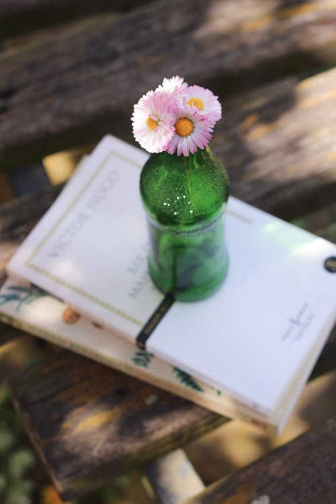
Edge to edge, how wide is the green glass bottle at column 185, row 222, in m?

It measures about 0.051m.

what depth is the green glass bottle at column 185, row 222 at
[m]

It's about 0.655m away.

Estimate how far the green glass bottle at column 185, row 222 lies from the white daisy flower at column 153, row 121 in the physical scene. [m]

The distance is about 0.093m.

